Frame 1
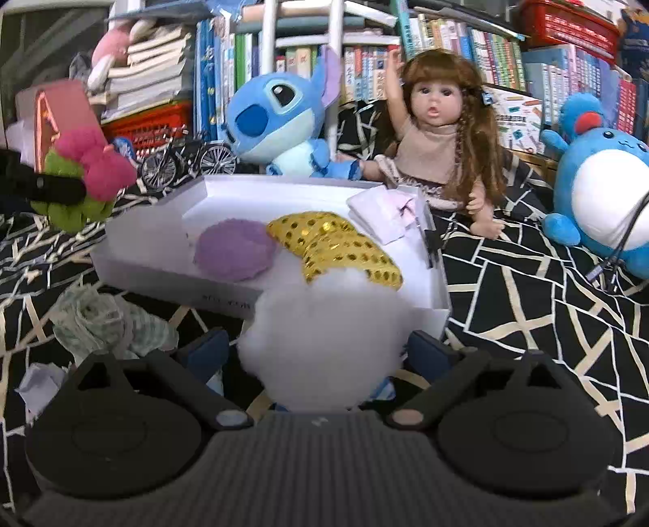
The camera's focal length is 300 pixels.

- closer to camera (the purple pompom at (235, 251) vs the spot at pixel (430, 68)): the purple pompom at (235, 251)
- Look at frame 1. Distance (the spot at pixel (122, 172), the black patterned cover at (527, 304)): 0.333 m
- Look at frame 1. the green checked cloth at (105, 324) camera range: 0.123 m
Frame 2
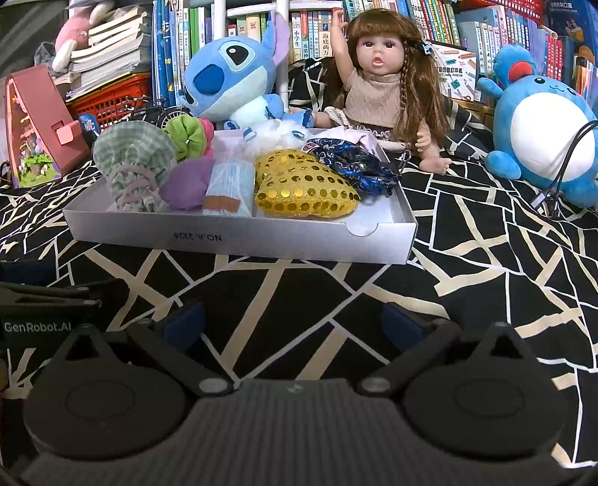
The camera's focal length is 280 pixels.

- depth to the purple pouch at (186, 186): 0.223 m
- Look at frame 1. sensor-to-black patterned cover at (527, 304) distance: 0.217 m
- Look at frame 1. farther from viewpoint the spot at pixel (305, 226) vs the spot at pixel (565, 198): the spot at pixel (565, 198)
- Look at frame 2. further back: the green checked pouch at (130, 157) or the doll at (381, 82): the doll
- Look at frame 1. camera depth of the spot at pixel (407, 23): 0.362 m
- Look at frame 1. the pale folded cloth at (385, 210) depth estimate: 0.278 m
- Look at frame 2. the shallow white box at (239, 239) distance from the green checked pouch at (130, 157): 0.116 m
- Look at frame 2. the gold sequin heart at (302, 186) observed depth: 0.189 m
